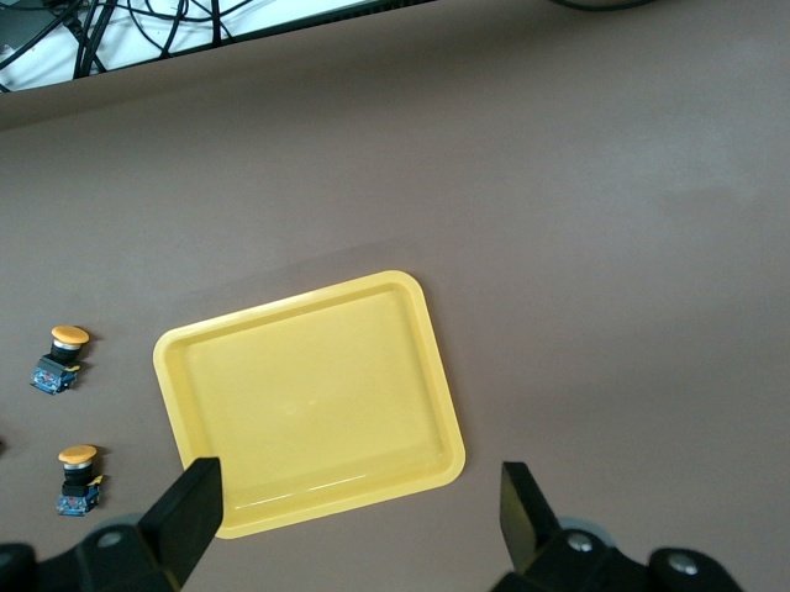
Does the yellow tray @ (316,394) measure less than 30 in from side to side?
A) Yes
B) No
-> A) Yes
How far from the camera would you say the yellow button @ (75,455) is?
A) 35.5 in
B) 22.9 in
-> B) 22.9 in
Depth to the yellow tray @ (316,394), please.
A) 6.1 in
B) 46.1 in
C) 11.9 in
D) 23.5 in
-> D) 23.5 in
